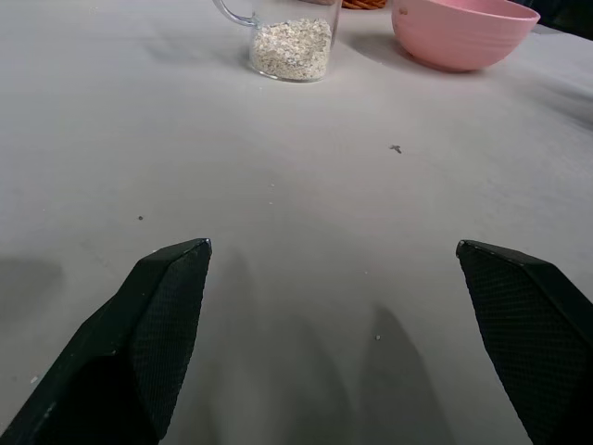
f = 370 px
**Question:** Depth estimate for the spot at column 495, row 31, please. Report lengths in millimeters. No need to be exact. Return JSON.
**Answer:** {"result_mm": 297}

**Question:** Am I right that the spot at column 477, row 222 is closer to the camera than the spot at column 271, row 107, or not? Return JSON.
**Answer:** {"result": true}

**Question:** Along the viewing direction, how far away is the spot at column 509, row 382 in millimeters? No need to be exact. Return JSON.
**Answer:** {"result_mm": 77}

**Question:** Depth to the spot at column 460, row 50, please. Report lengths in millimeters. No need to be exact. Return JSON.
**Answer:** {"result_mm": 314}

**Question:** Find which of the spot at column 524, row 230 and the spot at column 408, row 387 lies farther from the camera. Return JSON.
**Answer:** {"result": "spot at column 524, row 230"}

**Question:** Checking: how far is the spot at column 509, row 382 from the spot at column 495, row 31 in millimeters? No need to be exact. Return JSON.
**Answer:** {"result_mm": 317}

